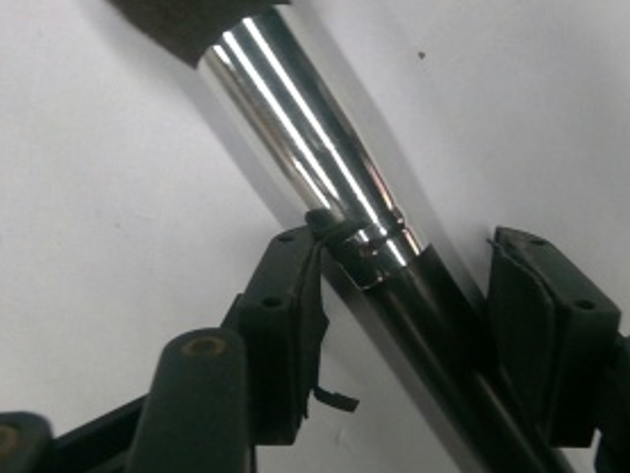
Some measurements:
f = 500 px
**Check the length of the shiny chrome ferrule.
A. 27 mm
B. 50 mm**
B. 50 mm

**width of the shiny chrome ferrule? [millimeters]**
15 mm

**The makeup brush is how far from the camera?
A. 49 mm
B. 143 mm
C. 244 mm
D. 84 mm**
D. 84 mm

**Depth of the shiny chrome ferrule from the viewer?
A. 139 mm
B. 83 mm
C. 233 mm**
B. 83 mm

